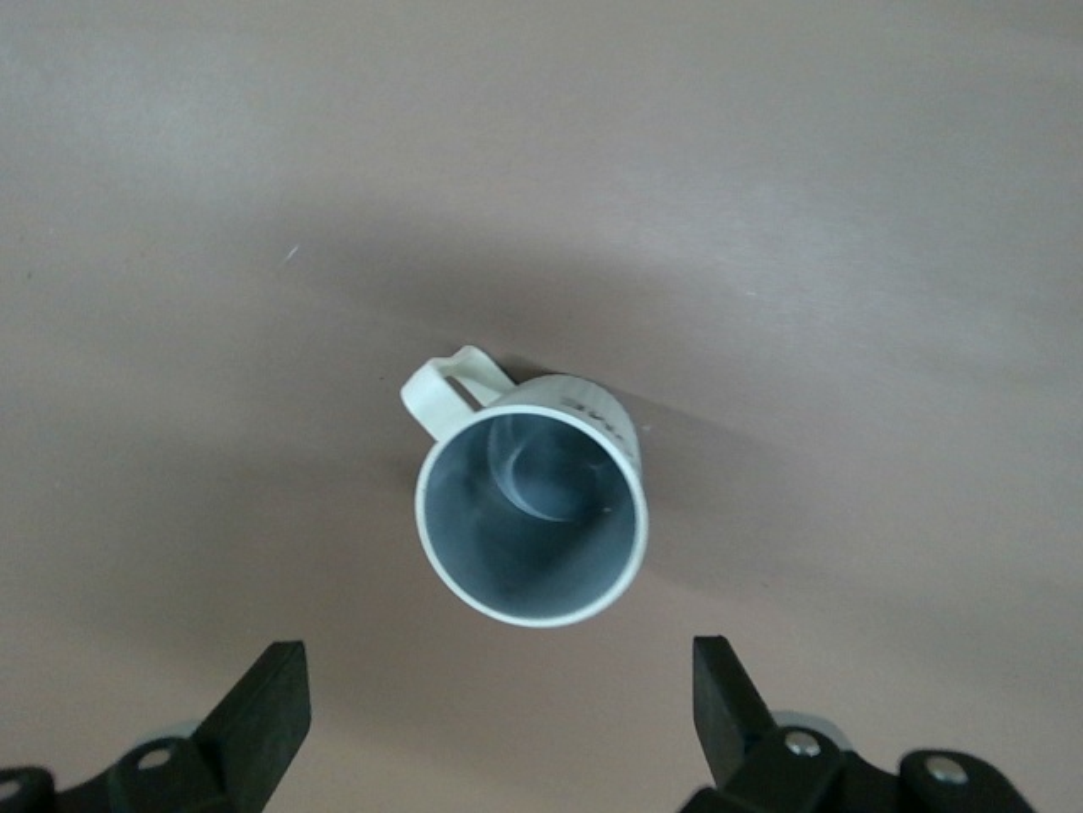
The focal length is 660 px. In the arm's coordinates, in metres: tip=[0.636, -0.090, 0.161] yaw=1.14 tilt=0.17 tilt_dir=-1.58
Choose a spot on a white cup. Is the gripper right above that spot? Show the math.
White cup: pixel (532, 503)
Spot straight below the gripper: (571, 470)
Error right in the picture ≈ -0.019 m
Error up in the picture ≈ -0.018 m
Picture right, in the arm's axes = (cos(yaw), sin(yaw)) = (cos(1.14), sin(1.14)) = (0.418, 0.909)
Picture up, in the arm's axes = (-sin(yaw), cos(yaw)) = (-0.909, 0.418)
Move = error right · picture right + error up · picture up = -0.019 · (0.418, 0.909) + (-0.018) · (-0.909, 0.418) = (0.008, -0.025) m
New position = tip + move = (0.636, -0.090) + (0.008, -0.025) = (0.644, -0.115) m
Distance to move = √(0.008² + (-0.025)²) = 0.026 m
Lined up (within 0.02 m)? 0.026 ≥ 0.02, so no
